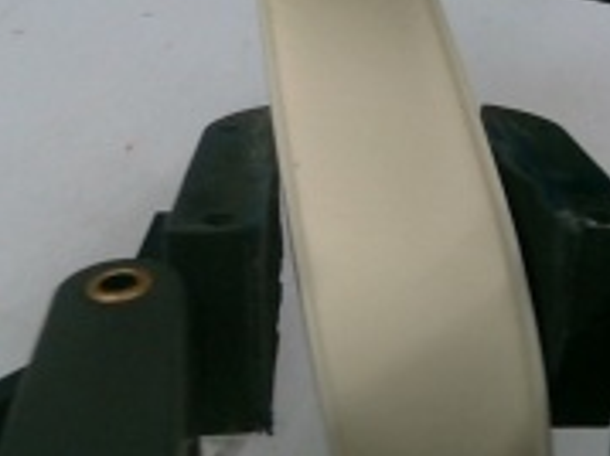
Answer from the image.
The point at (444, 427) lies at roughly 7.8 cm from the camera.
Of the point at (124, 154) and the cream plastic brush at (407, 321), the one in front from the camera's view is the cream plastic brush at (407, 321).
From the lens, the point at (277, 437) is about 20.4 cm away.
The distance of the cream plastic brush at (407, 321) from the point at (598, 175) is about 3.0 cm.
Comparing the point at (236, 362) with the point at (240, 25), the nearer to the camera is the point at (236, 362).
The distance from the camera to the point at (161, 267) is 8.0 cm.
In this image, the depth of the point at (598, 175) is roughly 8.7 cm.
